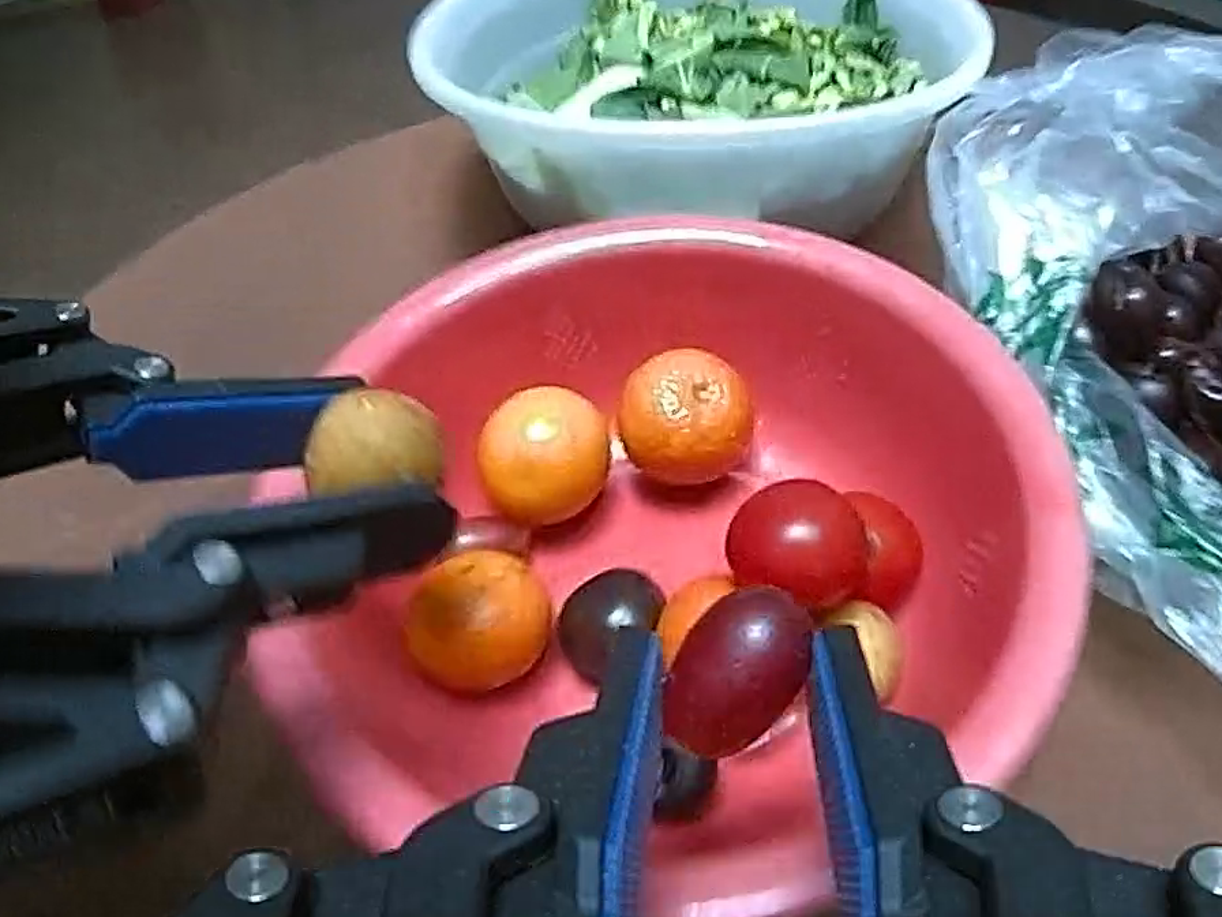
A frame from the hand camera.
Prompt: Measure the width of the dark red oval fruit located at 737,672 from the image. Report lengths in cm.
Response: Something like 1.9 cm.

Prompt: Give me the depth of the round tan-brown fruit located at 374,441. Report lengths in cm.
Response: About 13.9 cm.

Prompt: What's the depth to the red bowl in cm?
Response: 23.4 cm, roughly.

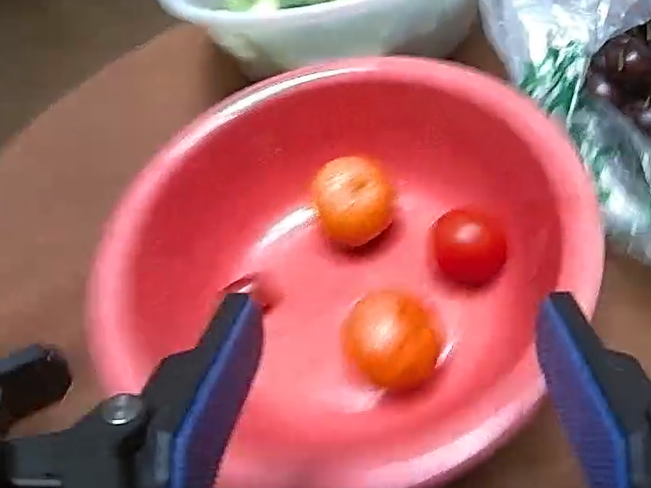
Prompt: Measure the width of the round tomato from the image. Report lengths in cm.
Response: Something like 3.0 cm.

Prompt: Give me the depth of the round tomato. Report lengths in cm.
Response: About 21.5 cm.

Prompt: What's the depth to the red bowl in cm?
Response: 23.4 cm, roughly.

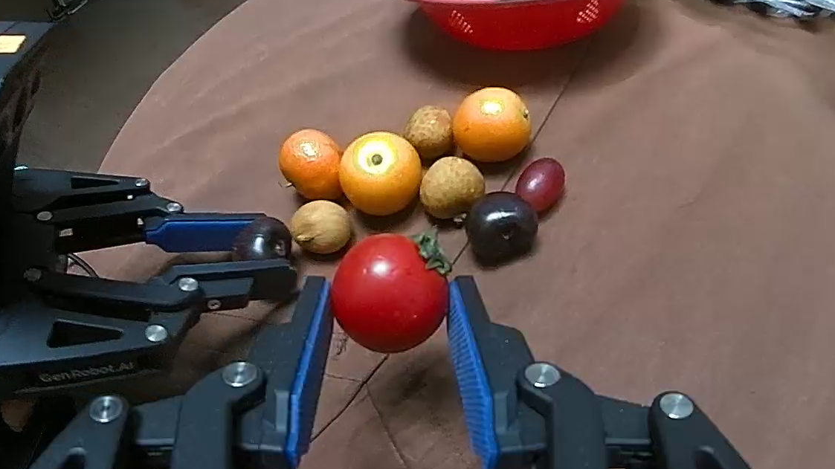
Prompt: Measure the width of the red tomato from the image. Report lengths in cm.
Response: Something like 3.0 cm.

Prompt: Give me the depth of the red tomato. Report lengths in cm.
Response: About 10.5 cm.

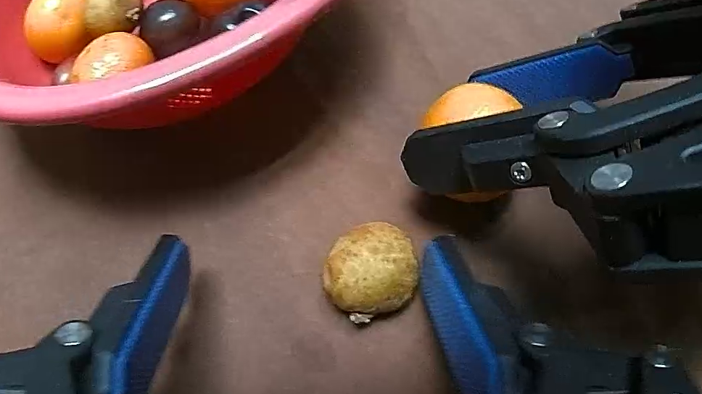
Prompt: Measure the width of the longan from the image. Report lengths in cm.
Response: Something like 2.8 cm.

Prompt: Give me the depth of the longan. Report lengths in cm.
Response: About 11.2 cm.

